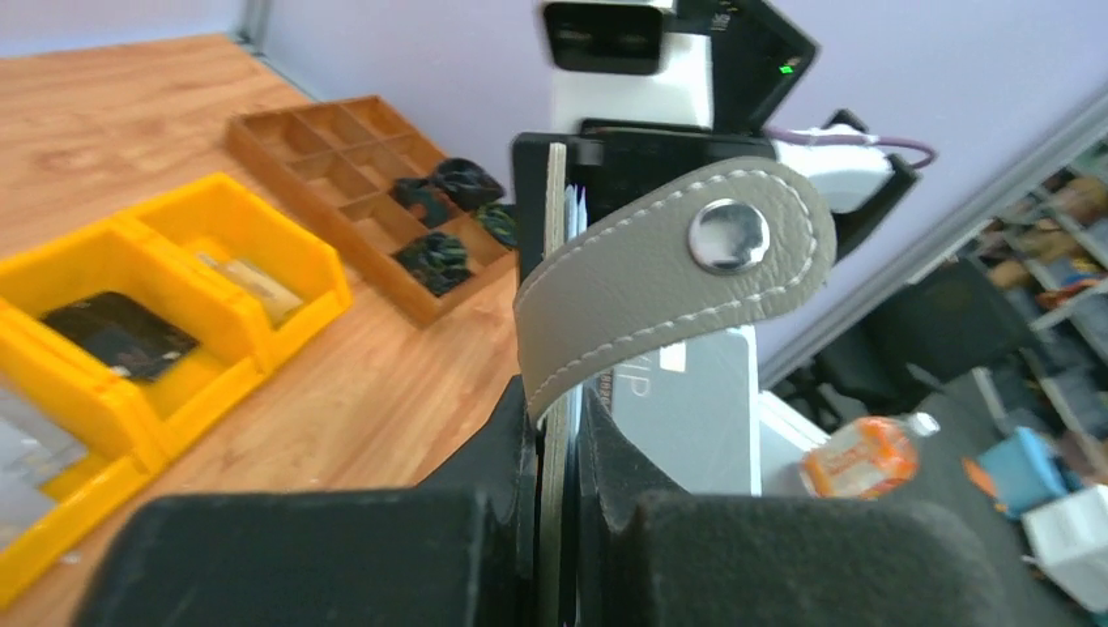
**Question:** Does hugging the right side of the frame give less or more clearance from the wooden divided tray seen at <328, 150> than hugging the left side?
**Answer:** More

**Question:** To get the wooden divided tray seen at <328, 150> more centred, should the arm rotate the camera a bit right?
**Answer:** No

